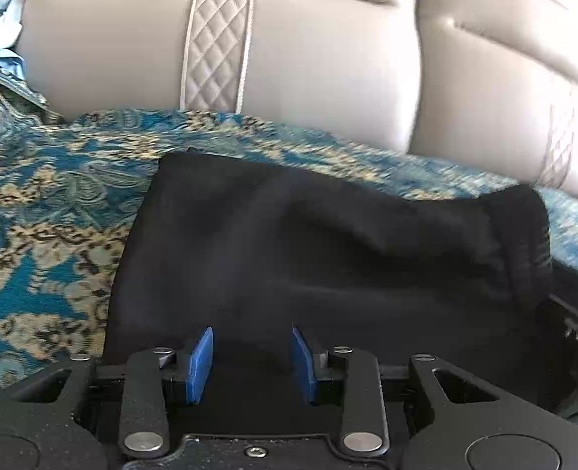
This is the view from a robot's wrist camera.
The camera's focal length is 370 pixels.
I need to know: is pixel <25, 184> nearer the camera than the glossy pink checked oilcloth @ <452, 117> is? I'd need a view that shows the glossy pink checked oilcloth, and this one doesn't.
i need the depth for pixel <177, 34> around 47.1 cm
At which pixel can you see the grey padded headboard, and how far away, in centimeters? <307, 43>, 50.7 cm
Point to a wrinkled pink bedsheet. I can't see the wrinkled pink bedsheet here.
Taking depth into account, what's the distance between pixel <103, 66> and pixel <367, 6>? around 43.0 cm
